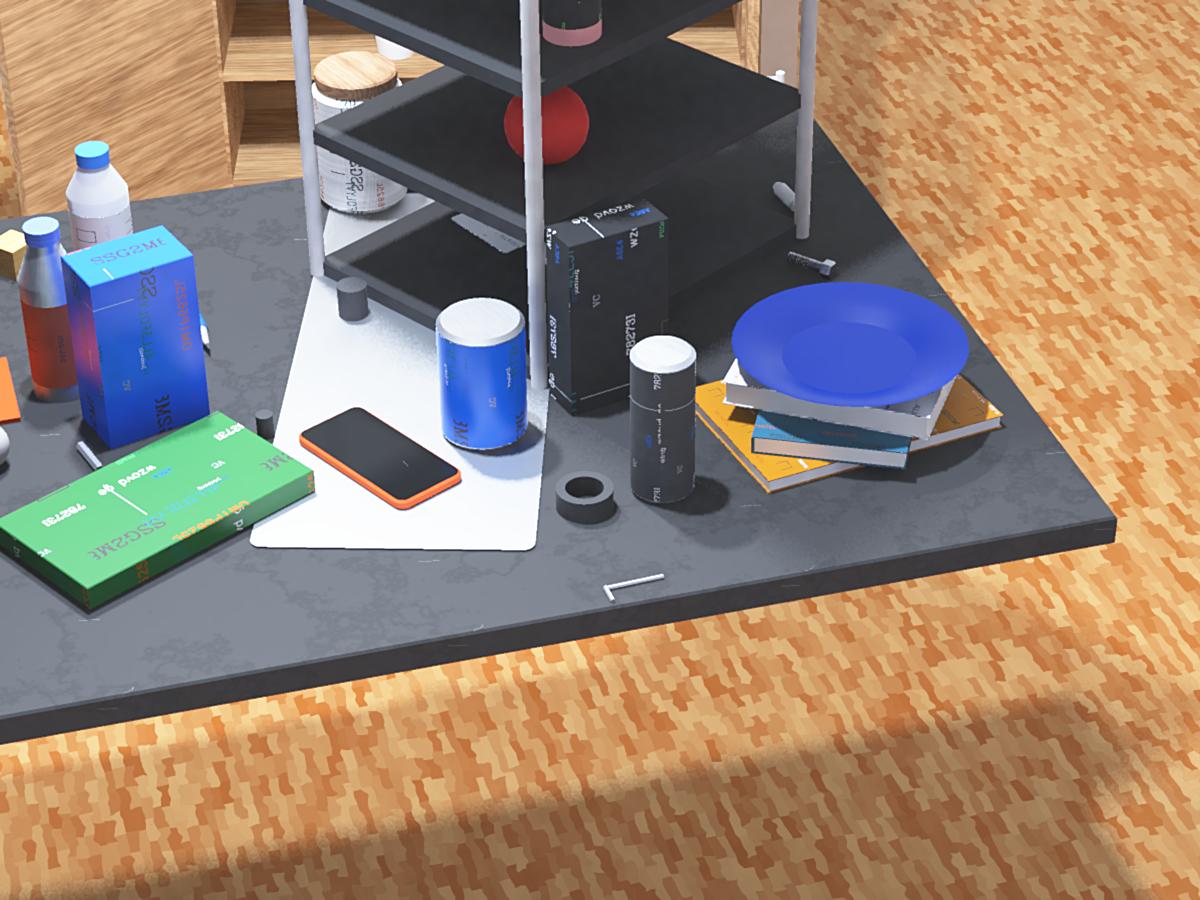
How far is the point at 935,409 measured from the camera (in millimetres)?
2301

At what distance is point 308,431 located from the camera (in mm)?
2334

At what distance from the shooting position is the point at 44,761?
327.8cm

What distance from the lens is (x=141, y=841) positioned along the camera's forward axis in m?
3.16

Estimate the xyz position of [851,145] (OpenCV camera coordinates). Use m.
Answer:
(0.415, -0.503, 4.552)

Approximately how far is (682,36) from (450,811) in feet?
4.56

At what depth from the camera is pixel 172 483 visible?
88.54 inches

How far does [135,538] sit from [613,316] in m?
0.45

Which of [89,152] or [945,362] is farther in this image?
[89,152]

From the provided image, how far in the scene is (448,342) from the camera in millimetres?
2269

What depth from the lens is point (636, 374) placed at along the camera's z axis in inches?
86.46

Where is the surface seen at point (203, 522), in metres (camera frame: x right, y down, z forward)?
(-0.317, 0.058, 2.203)

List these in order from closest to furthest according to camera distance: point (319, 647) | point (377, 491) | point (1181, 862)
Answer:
point (319, 647) < point (377, 491) < point (1181, 862)

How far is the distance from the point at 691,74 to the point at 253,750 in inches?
44.44

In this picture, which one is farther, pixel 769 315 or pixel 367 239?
pixel 367 239

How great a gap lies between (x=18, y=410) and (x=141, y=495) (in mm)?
204

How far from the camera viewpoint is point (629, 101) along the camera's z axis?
252.3 centimetres
